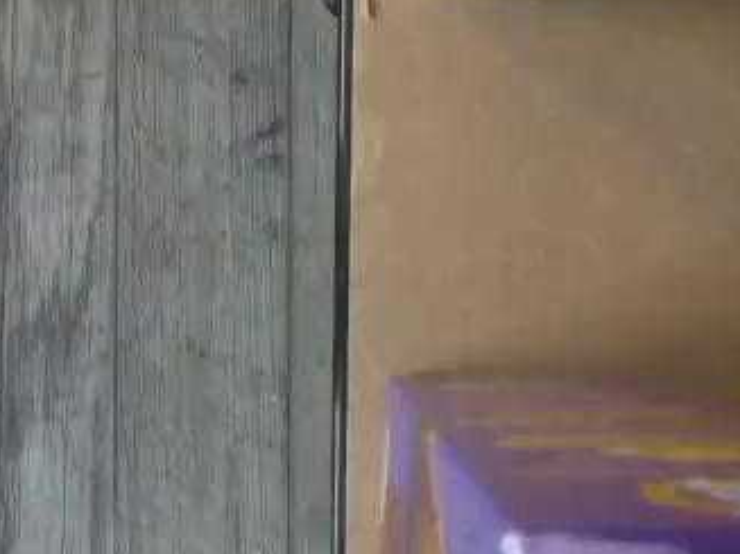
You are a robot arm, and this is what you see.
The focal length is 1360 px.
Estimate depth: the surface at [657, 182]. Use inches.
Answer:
~11.9 inches.
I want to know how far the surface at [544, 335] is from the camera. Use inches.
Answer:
~11.9 inches.
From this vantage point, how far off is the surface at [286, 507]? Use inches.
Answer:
~14.5 inches.
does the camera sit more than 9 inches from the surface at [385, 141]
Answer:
Yes.
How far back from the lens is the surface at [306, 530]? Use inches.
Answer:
~14.5 inches.
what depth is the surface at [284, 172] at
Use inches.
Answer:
~14.6 inches.
